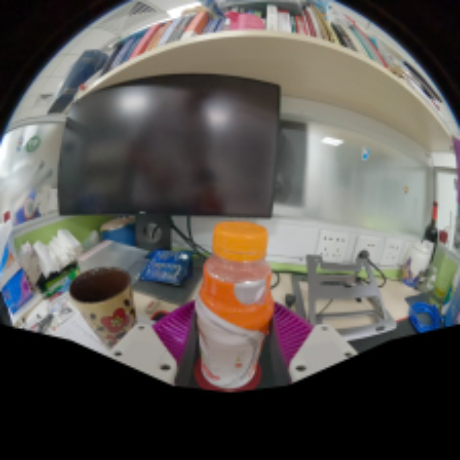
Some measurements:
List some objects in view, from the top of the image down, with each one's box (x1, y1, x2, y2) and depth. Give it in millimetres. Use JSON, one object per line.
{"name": "black computer monitor", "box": [57, 74, 279, 218], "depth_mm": 321}
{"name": "white power socket", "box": [316, 230, 349, 263], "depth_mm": 417}
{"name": "white power socket", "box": [353, 236, 384, 265], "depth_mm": 387}
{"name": "blue snack packet", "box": [140, 251, 193, 285], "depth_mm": 365}
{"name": "grey laptop stand", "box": [292, 255, 396, 341], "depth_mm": 314}
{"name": "floral brown cup", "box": [70, 267, 136, 349], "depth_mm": 194}

